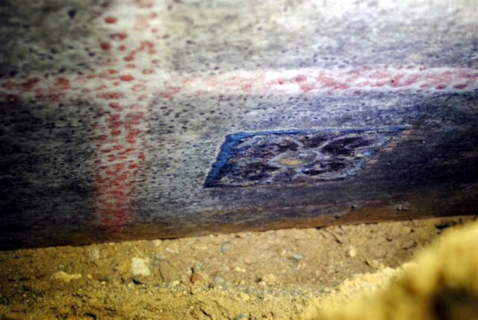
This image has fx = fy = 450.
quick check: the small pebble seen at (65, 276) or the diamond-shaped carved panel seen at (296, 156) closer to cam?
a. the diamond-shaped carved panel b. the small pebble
a
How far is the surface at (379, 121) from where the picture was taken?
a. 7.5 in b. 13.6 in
a
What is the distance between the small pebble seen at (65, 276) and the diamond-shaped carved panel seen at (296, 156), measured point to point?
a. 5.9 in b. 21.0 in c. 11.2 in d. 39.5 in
a
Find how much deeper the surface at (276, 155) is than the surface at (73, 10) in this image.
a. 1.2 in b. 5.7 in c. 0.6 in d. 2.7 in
d
